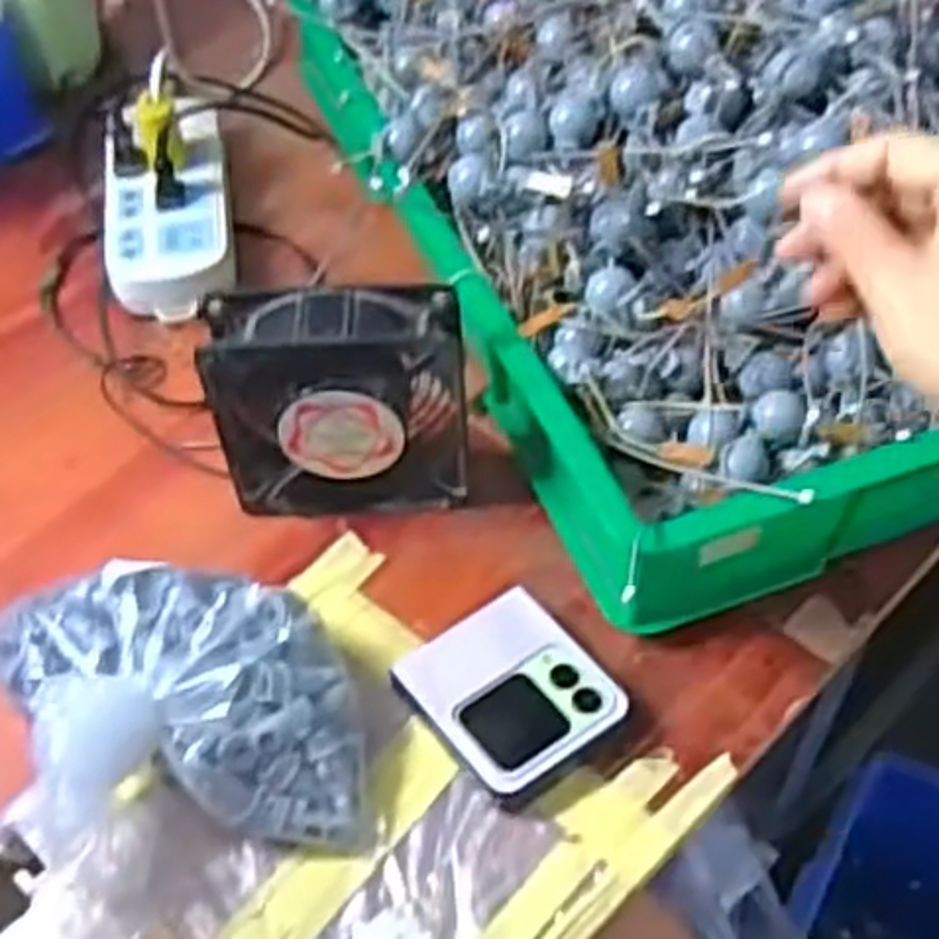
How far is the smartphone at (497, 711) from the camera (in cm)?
52.3
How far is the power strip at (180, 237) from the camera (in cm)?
72.8
